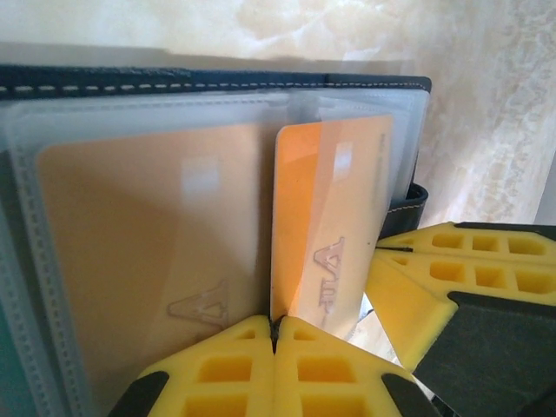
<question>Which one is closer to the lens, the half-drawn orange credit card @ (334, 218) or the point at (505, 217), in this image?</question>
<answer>The half-drawn orange credit card @ (334, 218), it seems.</answer>
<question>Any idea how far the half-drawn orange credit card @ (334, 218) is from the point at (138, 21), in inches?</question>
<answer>About 3 in, straight-line.</answer>
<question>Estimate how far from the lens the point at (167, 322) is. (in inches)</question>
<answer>I'd say 3 in.</answer>
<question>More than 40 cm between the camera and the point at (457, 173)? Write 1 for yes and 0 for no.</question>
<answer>0</answer>
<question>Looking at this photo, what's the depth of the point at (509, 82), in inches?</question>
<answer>It's roughly 9 in from the lens.</answer>
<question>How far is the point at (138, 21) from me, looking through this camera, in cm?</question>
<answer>Estimated at 6 cm.</answer>
